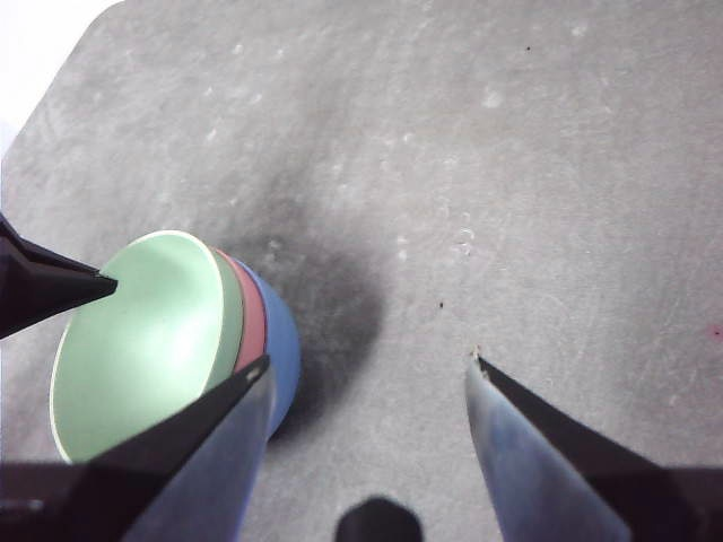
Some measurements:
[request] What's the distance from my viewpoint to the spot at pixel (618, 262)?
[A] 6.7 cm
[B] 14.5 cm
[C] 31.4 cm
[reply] C
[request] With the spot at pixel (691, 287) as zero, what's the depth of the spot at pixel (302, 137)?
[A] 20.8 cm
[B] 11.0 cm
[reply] A
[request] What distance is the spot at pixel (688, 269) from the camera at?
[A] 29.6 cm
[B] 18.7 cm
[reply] A
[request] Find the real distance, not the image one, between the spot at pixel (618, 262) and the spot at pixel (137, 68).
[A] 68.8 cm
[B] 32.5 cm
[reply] A
